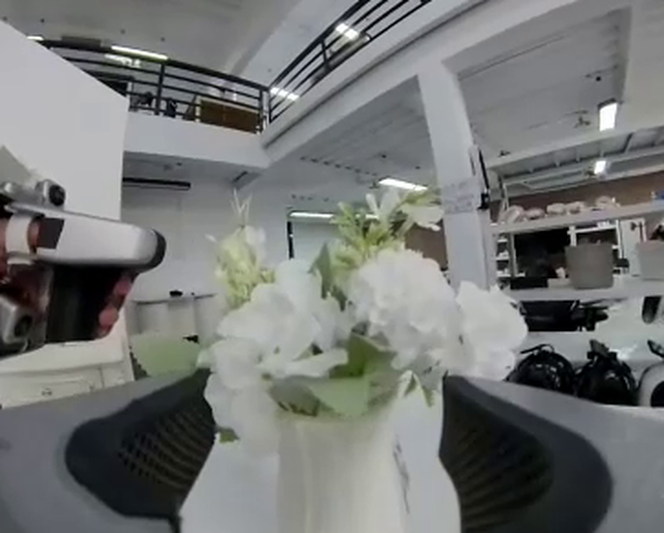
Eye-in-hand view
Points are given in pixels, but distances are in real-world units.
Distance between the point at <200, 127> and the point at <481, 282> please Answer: 10.9ft
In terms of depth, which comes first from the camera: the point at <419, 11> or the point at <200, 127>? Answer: the point at <419, 11>
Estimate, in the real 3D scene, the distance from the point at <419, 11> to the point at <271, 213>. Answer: 12.9ft
